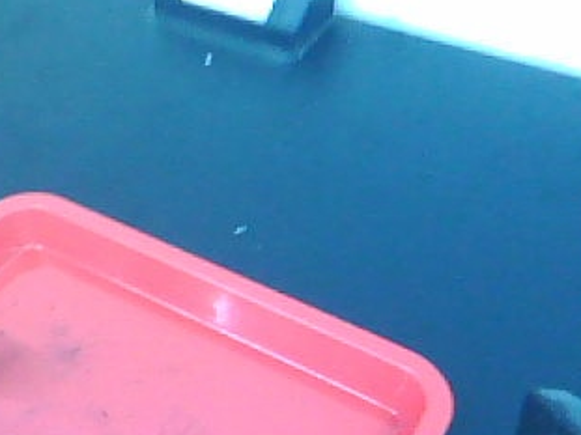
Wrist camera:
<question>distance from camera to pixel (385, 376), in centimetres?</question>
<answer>54 cm.</answer>
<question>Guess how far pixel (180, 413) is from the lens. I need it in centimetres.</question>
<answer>53 cm.</answer>
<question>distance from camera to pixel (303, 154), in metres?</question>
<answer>0.72 m.</answer>
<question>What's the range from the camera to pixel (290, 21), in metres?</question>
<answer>0.80 m.</answer>
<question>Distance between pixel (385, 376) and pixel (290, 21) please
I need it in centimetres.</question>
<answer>38 cm.</answer>
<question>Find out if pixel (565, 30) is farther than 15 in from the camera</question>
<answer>Yes.</answer>
